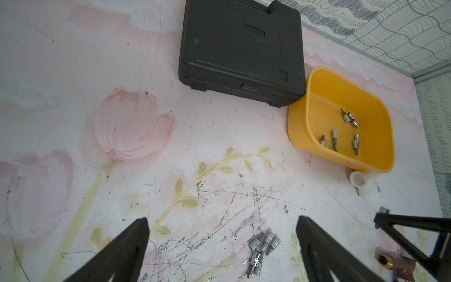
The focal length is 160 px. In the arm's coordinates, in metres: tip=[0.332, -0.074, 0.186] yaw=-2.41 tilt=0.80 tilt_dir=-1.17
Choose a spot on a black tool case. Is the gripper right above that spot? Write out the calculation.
Black tool case: pixel (242, 53)
Spot straight below the gripper: (189, 201)
Offset right in the picture ≈ 0.064 m
Offset up in the picture ≈ 0.214 m
Picture right, in the arm's axes = (cos(yaw), sin(yaw)) = (cos(-2.41), sin(-2.41)) = (-0.744, -0.668)
Picture up, in the arm's axes = (-sin(yaw), cos(yaw)) = (0.668, -0.744)
Move = offset right · picture right + offset up · picture up = 0.064 · (-0.744, -0.668) + 0.214 · (0.668, -0.744) = (0.095, -0.202) m
Target = tip + move = (0.332, -0.074) + (0.095, -0.202) = (0.427, -0.276) m
Distance to move = √(0.095² + (-0.202)²) = 0.223 m
Lined up (within 0.02 m)? 0.223 ≥ 0.02, so no
